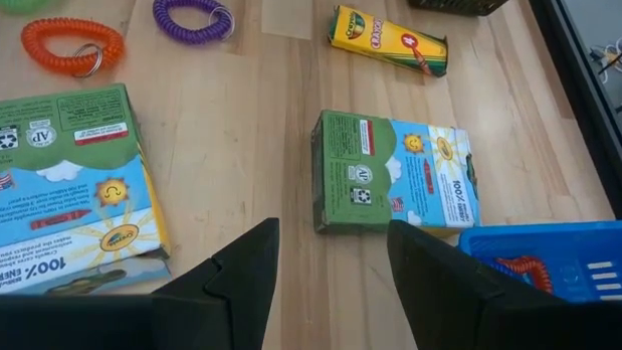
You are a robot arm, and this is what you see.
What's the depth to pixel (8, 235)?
about 14.1 cm
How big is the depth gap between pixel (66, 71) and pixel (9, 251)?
about 6.1 cm
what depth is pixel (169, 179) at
about 19.3 cm
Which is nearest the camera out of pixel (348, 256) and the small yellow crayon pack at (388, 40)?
pixel (348, 256)
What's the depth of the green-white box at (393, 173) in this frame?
about 19.9 cm
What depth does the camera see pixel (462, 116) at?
about 26.9 cm
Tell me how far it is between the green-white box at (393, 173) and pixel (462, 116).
about 11.3 cm
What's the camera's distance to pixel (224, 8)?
about 24.4 cm
